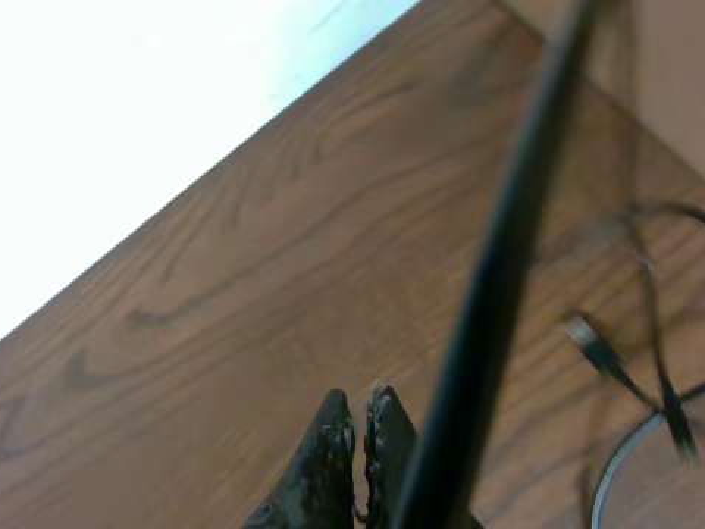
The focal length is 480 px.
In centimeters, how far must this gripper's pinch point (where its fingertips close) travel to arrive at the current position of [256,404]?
27.0

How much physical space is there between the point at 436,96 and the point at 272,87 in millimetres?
130

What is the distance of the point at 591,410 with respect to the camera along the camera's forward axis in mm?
282

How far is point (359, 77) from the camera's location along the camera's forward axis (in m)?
0.386

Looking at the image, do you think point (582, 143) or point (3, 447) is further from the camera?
point (3, 447)

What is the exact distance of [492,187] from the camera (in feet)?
1.085

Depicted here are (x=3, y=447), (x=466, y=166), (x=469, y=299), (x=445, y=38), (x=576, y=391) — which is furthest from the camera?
(x=3, y=447)

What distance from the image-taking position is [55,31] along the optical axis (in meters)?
0.261

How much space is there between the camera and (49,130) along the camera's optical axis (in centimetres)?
30.4

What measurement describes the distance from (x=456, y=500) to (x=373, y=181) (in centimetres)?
22.3

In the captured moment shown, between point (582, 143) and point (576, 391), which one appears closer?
point (576, 391)

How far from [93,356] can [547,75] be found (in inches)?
16.59

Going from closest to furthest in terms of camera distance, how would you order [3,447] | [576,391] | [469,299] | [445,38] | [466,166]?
[576,391] < [469,299] < [466,166] < [445,38] < [3,447]

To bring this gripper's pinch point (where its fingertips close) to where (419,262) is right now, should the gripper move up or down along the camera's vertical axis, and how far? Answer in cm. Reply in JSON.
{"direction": "up", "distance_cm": 3.6}

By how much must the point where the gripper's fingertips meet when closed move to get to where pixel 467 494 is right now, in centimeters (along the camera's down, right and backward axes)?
(10.6, 7.1, -19.5)

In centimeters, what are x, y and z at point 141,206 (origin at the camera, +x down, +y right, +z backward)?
(-4.9, -17.9, -40.2)

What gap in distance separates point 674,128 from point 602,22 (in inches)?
3.00

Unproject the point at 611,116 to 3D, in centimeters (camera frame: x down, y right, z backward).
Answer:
(-9.9, 17.3, -31.7)

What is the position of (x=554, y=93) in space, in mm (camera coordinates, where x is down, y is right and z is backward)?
(-120, 142, -333)

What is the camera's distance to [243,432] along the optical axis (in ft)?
1.130

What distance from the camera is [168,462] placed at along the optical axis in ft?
1.172

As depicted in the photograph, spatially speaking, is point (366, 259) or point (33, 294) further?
point (33, 294)

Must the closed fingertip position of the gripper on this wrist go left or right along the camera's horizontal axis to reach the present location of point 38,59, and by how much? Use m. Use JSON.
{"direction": "left", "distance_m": 0.178}

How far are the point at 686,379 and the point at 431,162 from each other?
20.9 centimetres

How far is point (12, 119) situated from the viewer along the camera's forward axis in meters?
0.286

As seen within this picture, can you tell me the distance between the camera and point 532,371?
0.972 ft

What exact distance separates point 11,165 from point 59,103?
0.056m
